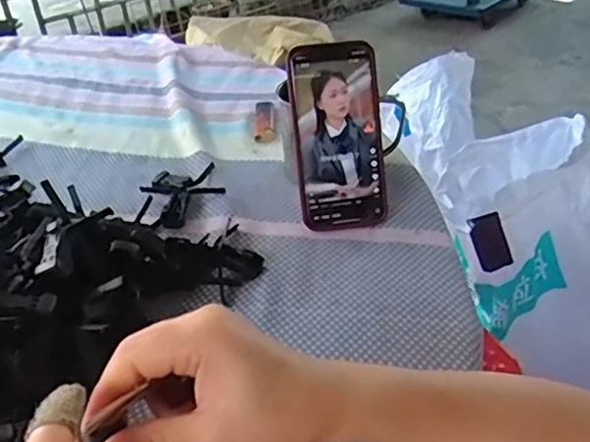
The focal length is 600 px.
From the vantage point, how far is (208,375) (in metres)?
0.266

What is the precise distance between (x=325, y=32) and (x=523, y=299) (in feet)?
6.757

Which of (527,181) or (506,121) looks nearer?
(527,181)

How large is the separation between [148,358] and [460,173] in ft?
3.158

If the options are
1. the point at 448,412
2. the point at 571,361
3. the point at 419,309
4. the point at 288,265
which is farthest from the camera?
the point at 571,361

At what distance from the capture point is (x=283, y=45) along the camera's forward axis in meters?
2.667

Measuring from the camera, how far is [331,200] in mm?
533

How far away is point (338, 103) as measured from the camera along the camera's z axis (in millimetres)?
522

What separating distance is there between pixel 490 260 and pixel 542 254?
12.5 centimetres

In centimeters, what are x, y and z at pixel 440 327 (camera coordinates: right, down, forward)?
(10.7, 7.8, 44.4)

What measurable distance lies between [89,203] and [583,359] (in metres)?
0.965

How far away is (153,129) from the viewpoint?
2.323ft

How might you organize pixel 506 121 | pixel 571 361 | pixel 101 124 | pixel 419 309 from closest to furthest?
pixel 419 309
pixel 101 124
pixel 571 361
pixel 506 121

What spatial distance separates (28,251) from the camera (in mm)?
431

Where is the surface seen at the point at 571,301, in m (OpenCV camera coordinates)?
(0.490, 0.142, 1.062)

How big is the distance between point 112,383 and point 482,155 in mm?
988

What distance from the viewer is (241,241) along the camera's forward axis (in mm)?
523

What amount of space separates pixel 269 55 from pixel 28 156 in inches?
84.69

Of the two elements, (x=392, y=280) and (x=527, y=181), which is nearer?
(x=392, y=280)

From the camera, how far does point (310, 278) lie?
0.489m

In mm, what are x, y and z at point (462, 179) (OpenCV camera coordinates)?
(318, -79, 1134)

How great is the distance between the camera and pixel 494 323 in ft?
3.294

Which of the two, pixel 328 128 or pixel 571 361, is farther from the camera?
pixel 571 361
